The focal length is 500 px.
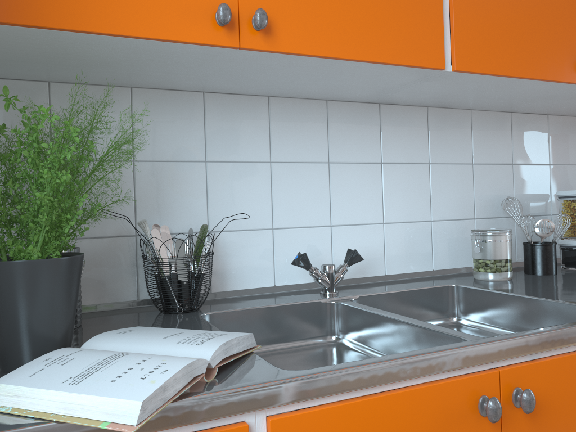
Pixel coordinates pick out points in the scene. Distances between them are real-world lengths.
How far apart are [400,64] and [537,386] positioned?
0.71m

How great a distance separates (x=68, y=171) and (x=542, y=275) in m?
1.40

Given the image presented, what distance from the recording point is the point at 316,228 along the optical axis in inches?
57.0

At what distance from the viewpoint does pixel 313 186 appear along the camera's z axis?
145cm

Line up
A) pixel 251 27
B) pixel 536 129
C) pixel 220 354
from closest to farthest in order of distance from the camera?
pixel 220 354 < pixel 251 27 < pixel 536 129

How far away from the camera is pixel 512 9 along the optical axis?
128 cm

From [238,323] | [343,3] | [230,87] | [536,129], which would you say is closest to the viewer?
[343,3]

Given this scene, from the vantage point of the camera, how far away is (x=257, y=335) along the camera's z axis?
118cm

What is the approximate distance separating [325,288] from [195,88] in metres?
0.62

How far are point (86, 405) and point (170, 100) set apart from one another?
2.90 feet

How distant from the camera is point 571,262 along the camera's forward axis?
5.35ft

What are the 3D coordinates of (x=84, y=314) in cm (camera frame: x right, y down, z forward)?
(-44, 24, 116)

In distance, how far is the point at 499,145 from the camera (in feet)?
5.71

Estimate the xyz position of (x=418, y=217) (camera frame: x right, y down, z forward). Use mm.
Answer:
(467, 24, 1596)

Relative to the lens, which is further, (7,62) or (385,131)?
(385,131)

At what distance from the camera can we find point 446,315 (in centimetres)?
141

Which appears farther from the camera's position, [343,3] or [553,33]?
[553,33]

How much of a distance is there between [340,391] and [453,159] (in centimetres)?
116

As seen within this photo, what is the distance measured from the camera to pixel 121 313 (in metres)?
1.16

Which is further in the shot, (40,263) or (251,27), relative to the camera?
(251,27)

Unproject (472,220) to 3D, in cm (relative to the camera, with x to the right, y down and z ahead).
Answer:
(68, 3, 169)

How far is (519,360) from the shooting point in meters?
0.85

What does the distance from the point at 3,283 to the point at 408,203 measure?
1197 millimetres
